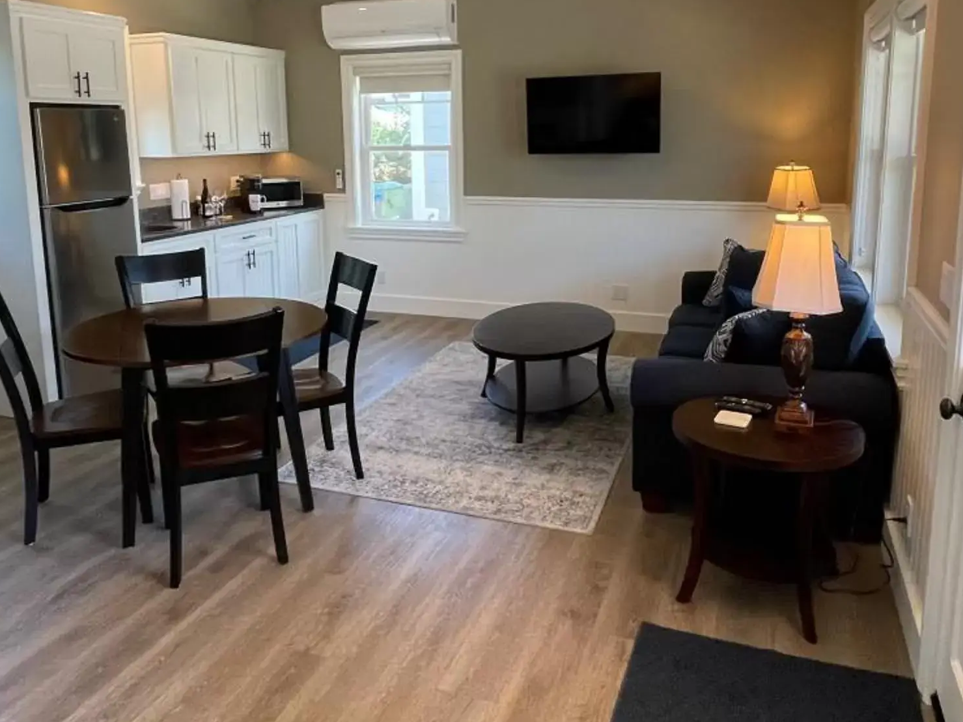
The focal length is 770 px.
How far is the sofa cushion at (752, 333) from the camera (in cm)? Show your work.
Endpoints: (704, 358), (789, 318)
True size ≈ 35.7 cm
Size in pixels = √((789 − 704)² + (358 − 318)²) = 94 px
Depth = focal length × true size / size in pixels = 770 × 35.7 / 94 = 292.4 cm
